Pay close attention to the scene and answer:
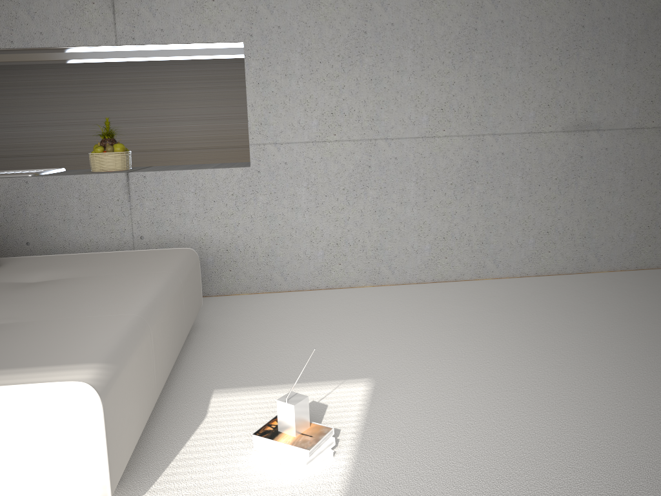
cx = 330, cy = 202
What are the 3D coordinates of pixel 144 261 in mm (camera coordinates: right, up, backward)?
(-1130, -362, -3473)

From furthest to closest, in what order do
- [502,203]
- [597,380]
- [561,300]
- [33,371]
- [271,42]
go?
[502,203]
[271,42]
[561,300]
[597,380]
[33,371]

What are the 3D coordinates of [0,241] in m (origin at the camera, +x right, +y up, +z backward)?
(-2.52, -0.30, -4.36)

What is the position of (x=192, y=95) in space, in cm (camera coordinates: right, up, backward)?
(-202, 156, -832)

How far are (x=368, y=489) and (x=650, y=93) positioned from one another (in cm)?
409

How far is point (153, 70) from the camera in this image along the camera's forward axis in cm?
823

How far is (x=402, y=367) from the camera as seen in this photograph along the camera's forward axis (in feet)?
9.94

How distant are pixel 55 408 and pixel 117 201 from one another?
2.84 metres

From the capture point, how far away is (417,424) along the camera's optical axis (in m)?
2.44

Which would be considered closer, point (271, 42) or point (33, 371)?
point (33, 371)

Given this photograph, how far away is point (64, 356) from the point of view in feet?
6.50

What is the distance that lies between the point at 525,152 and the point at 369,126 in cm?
130

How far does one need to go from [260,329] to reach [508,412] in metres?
1.74

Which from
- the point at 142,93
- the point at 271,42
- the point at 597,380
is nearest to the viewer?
the point at 597,380

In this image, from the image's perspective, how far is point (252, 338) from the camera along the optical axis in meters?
3.57

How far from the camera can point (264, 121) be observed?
442cm

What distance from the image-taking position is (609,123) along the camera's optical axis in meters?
4.66

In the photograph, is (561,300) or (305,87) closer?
(561,300)

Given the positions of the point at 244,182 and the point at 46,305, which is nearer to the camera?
the point at 46,305

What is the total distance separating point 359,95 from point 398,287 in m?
1.56

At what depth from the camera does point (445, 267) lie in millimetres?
4682

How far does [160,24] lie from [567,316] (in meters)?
3.54

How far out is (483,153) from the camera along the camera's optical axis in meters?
4.60
